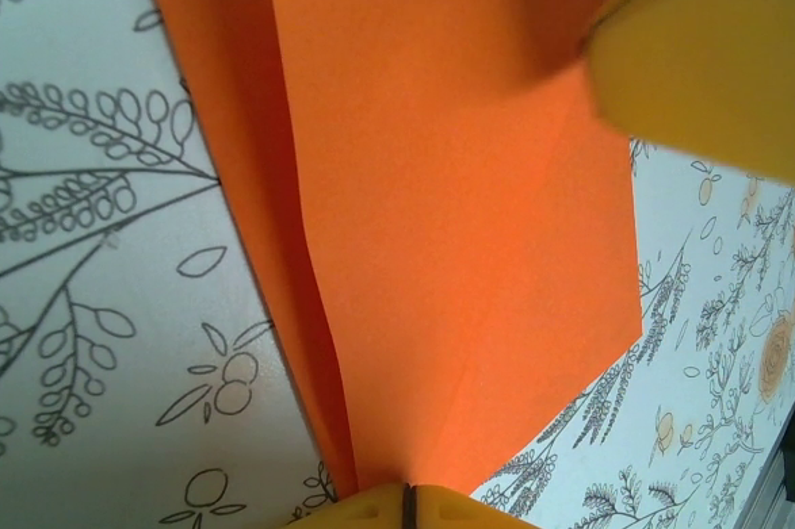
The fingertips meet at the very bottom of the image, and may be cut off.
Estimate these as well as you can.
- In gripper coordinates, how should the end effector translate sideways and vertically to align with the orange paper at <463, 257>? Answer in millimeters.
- right 10 mm, then up 41 mm
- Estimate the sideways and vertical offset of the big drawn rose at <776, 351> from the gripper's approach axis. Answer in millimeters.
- right 167 mm, then down 43 mm
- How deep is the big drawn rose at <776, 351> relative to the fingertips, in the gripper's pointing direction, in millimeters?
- 135 mm
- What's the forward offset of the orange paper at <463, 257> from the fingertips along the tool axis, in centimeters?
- 1.9 cm
